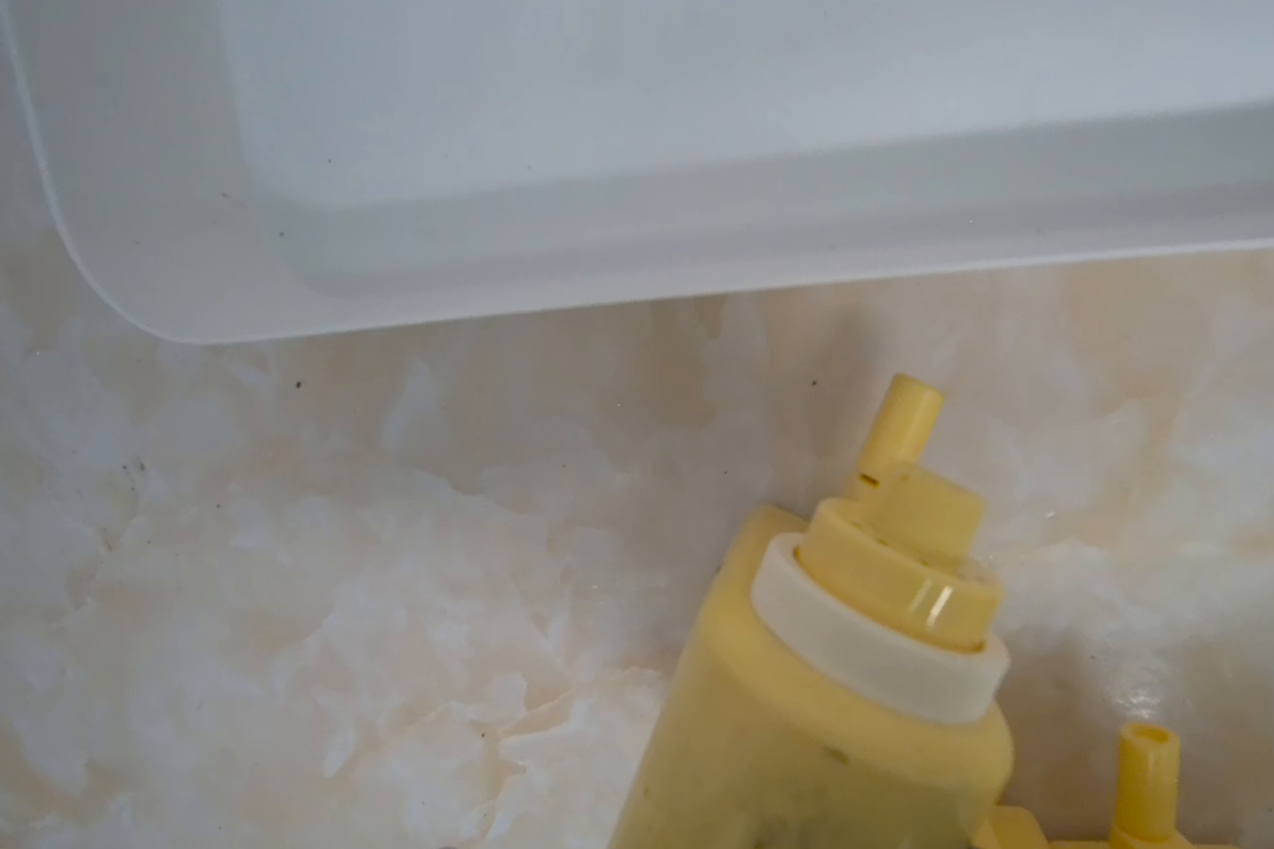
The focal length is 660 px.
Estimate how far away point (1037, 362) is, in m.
0.140
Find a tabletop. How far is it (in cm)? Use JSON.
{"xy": [185, 607], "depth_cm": 18.5}
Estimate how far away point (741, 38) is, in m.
0.132
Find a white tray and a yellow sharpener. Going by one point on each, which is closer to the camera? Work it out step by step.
White tray: pixel (694, 145), depth ≈ 13.8 cm
Yellow sharpener: pixel (797, 780), depth ≈ 7.7 cm
Compare the depths: 7.7 < 13.8
Answer: yellow sharpener
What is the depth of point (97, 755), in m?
0.201
